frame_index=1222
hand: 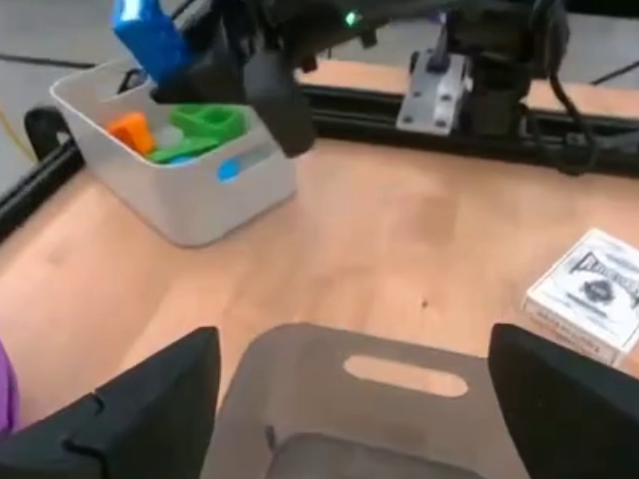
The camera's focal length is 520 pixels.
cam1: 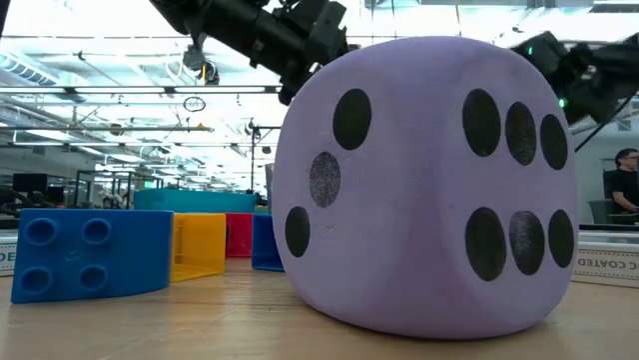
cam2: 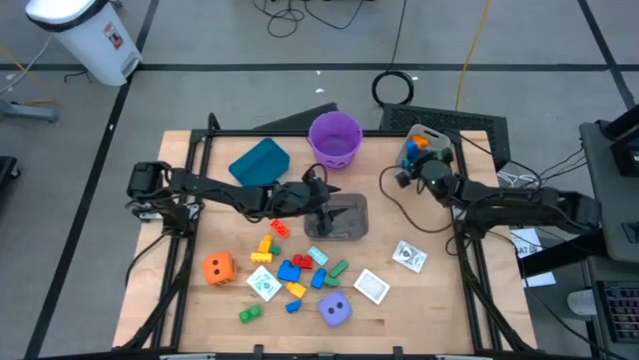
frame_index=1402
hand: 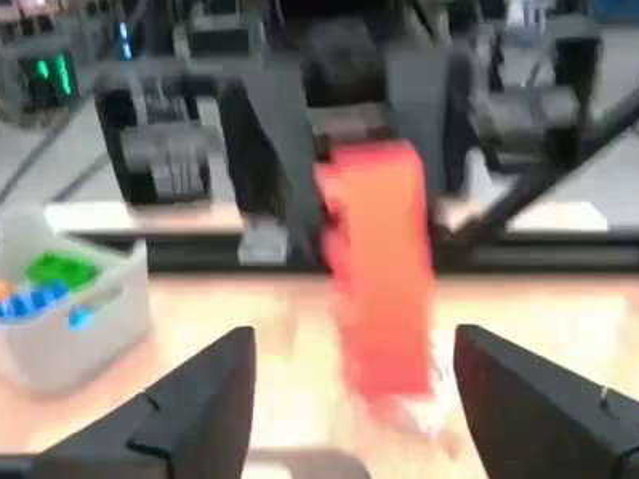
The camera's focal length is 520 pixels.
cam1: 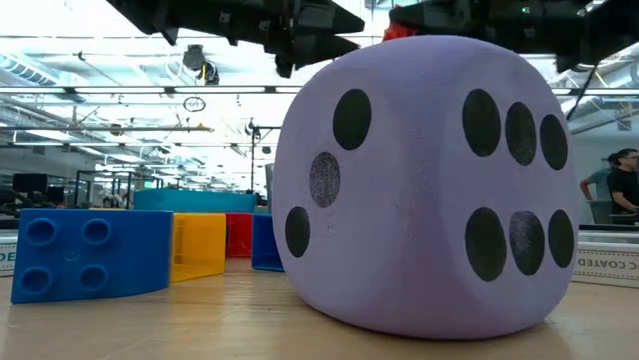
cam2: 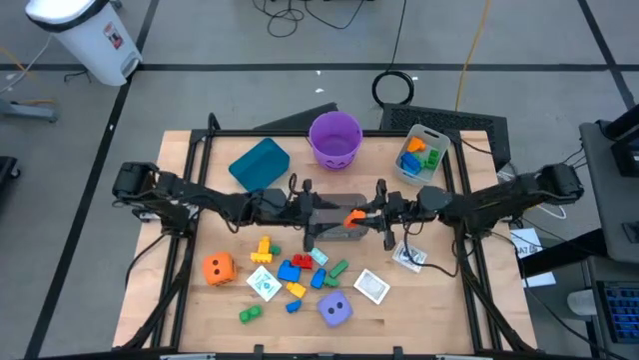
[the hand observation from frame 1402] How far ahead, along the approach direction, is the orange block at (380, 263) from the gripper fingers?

About 0.029 metres

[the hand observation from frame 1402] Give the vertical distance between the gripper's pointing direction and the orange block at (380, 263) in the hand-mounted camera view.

0.007 metres up

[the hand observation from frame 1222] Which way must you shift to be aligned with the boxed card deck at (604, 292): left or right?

Right

